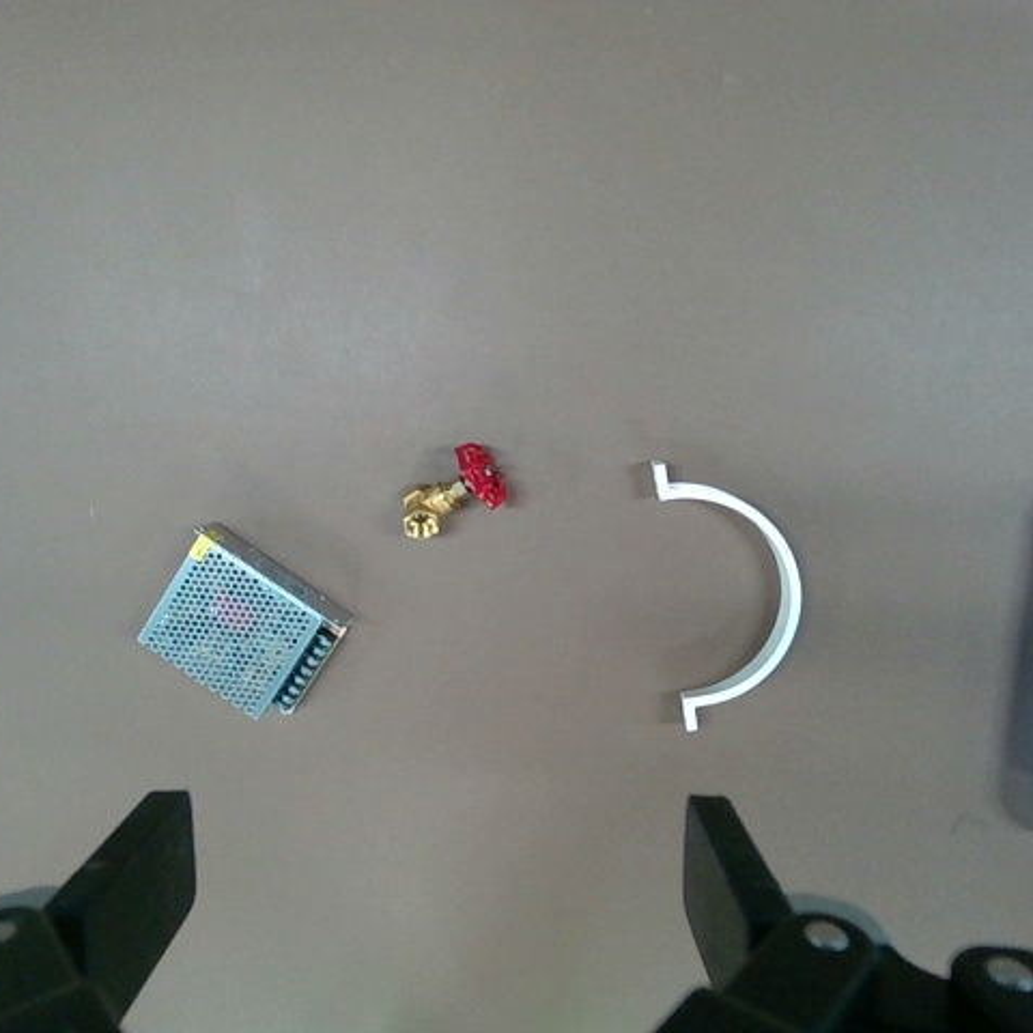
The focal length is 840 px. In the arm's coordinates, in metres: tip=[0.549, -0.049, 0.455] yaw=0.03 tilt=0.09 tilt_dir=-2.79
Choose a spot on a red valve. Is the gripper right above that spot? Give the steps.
Red valve: at (480, 478)
Going straight down, the gripper lands at: (528, 537)
Offset right in the image ≈ -0.031 m
Offset up in the image ≈ 0.047 m
Image right, in the arm's axes = (cos(yaw), sin(yaw)) = (cos(0.03), sin(0.03)) = (1.000, 0.030)
Image up, in the arm's axes = (-sin(yaw), cos(yaw)) = (-0.030, 1.000)
Move = offset right * image right + offset up * image up = -0.031 * (1.000, 0.030) + 0.047 * (-0.030, 1.000) = (-0.032, 0.046) m
Target = tip + move = (0.549, -0.049) + (-0.032, 0.046) = (0.517, -0.003) m
Distance to move = sqrt((-0.032)^2 + 0.046^2) = 0.056 m
Lined up (within 0.02 m)? 0.056 >= 0.02, so no
